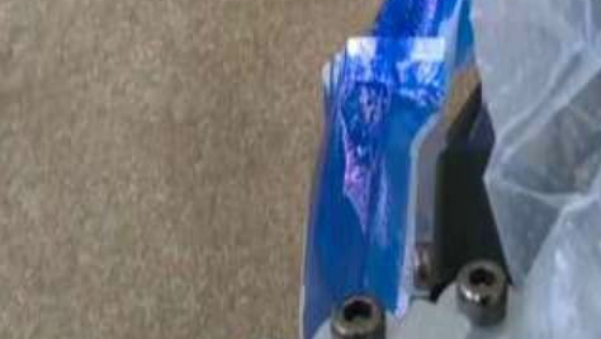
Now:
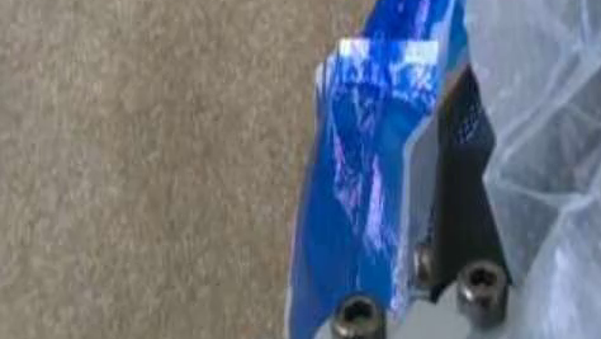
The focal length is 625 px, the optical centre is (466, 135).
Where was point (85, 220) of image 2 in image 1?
[132, 222]
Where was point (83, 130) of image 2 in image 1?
[133, 135]
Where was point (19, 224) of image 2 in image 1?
[69, 220]
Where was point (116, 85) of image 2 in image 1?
[166, 95]
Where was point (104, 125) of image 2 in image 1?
[154, 132]
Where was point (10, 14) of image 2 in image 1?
[69, 18]
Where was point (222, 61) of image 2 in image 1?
[268, 80]
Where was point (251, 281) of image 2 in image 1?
[289, 295]
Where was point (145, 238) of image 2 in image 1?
[188, 244]
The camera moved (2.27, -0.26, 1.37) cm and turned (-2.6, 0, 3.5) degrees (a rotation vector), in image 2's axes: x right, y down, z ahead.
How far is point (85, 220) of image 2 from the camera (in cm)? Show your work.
Match in image 1: (132, 222)
Lens distortion: small, but non-square pixels can throw off triangulation
Depth ≈ 35.6 cm
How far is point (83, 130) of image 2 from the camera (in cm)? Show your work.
Match in image 1: (133, 135)
Lens distortion: small
Corrected for the turn = (133, 135) rotated by (2.6, 0, -3.5) degrees = (133, 127)
Parallax in x = 133 - 83 = 50 px
Pixels from centre = 133 - 466 = -333 px
Depth = (focal length * move right - pixels from centre * move ahead) / parallax = (625 * 2.27 - (-333) * 1.37) / 50 = (1418.75 - (-456.21)) / 50 = 1874.96 / 50 = 37.5 cm
